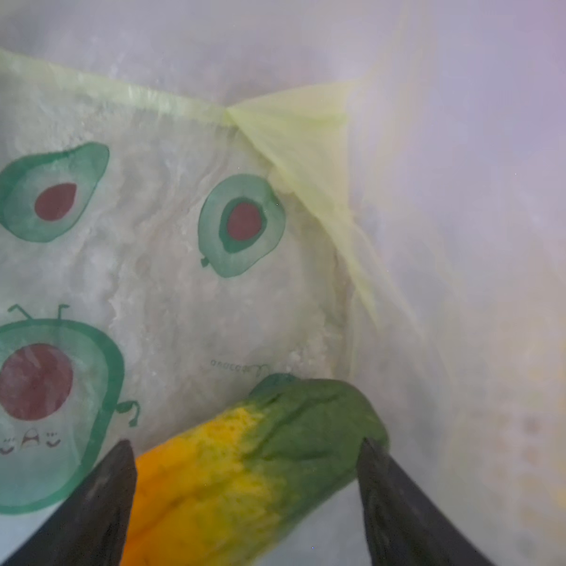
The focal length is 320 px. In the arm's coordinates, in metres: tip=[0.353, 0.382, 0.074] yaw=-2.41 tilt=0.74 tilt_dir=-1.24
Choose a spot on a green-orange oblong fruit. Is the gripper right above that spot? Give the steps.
Green-orange oblong fruit: pixel (229, 484)
Going straight down, the gripper lands at: (213, 431)
Error right in the picture ≈ 0.003 m
Error up in the picture ≈ -0.015 m
Picture right, in the arm's axes = (cos(yaw), sin(yaw)) = (cos(-2.41), sin(-2.41)) = (-0.744, -0.668)
Picture up, in the arm's axes = (-sin(yaw), cos(yaw)) = (0.668, -0.744)
Move = error right * picture right + error up * picture up = 0.003 * (-0.744, -0.668) + (-0.015) * (0.668, -0.744) = (-0.012, 0.009) m
New position = tip + move = (0.353, 0.382) + (-0.012, 0.009) = (0.341, 0.391) m
Length of the move = sqrt((-0.012)^2 + 0.009^2) = 0.015 m
Lined up (within 0.02 m)? 0.015 < 0.02, so yes
